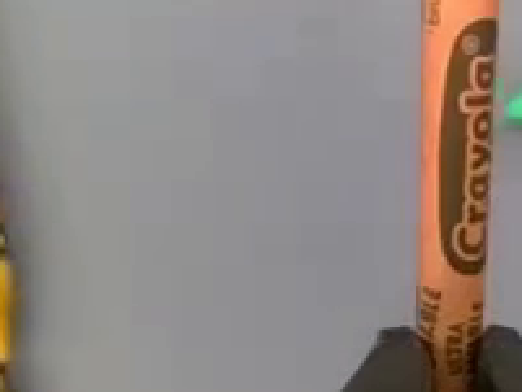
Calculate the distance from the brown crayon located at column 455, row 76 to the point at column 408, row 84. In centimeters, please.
Approximately 6.1 cm
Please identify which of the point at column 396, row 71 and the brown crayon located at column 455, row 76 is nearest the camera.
The brown crayon located at column 455, row 76
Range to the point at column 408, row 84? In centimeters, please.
Approximately 14.3 cm
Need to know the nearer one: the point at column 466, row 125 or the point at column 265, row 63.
The point at column 466, row 125
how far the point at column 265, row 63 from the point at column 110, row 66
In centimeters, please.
Approximately 2.6 cm
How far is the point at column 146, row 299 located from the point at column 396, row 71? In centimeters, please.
Approximately 6.0 cm
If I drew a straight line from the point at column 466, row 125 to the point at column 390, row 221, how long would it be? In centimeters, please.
Approximately 6.4 cm
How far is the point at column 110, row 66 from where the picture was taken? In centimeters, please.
Approximately 14.7 cm
